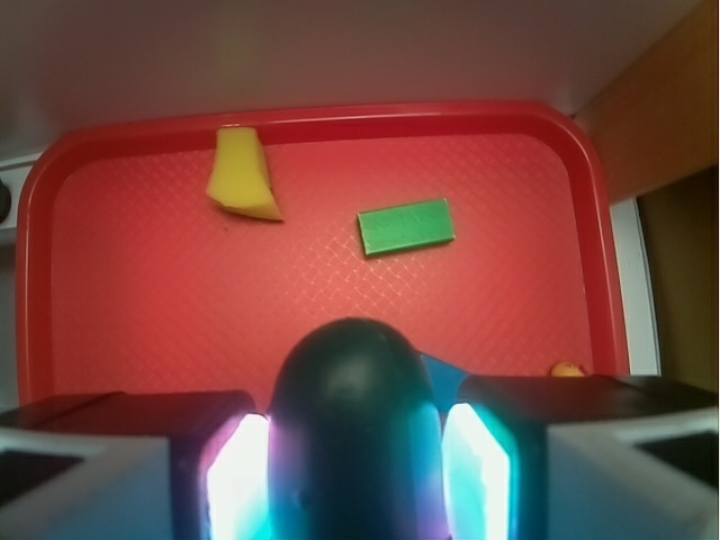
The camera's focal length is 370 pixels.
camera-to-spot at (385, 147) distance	27.4 centimetres
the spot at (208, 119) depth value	26.4 centimetres
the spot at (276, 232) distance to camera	26.6 centimetres
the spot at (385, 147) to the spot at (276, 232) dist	10.2 centimetres
